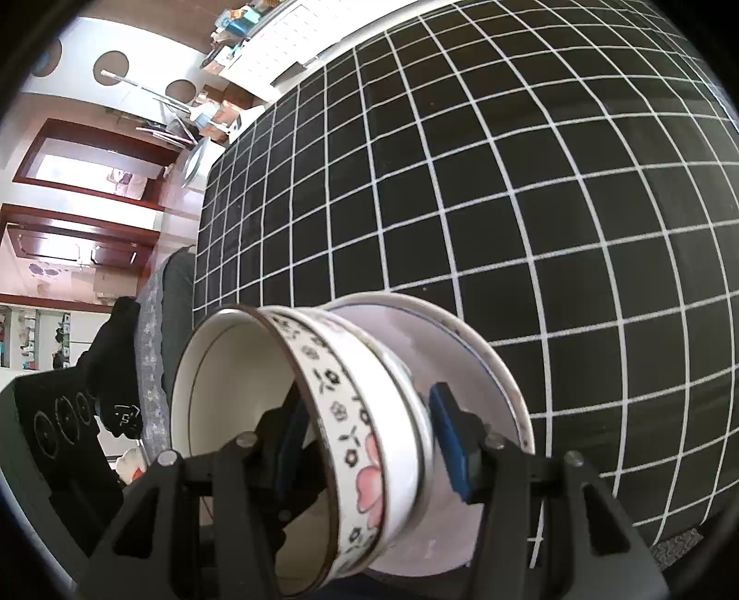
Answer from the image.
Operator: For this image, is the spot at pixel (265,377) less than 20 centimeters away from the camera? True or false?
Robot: true
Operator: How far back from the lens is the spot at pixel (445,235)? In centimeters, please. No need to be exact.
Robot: 17 centimeters from the camera.
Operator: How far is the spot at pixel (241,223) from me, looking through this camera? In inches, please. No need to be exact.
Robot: 12 inches from the camera.
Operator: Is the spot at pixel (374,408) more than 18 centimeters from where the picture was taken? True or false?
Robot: false
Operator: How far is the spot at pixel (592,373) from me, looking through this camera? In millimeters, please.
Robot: Somewhere near 115 millimeters.
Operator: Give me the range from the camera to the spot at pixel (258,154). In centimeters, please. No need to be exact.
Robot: The camera is 32 centimeters from the spot at pixel (258,154).
